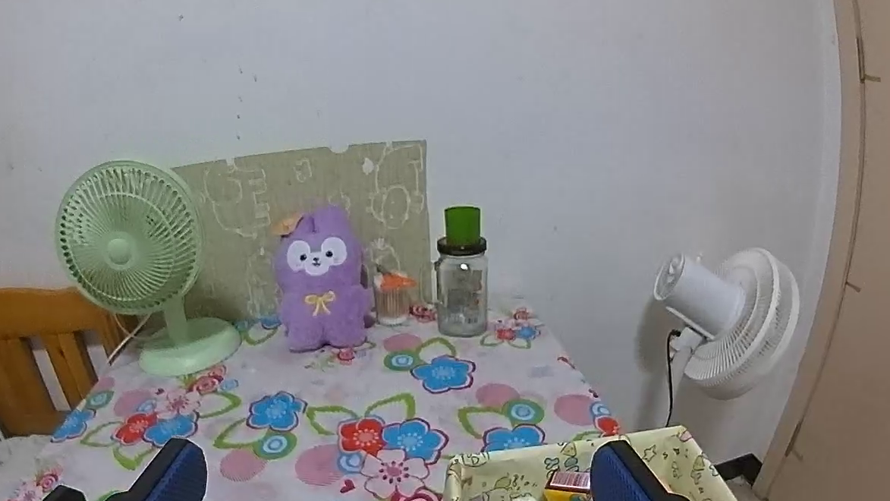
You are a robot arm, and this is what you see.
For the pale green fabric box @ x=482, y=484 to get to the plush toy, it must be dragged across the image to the left.
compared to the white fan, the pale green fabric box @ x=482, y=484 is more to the left in this shot.
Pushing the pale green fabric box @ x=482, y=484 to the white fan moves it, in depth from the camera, farther
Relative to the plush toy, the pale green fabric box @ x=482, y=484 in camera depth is closer.
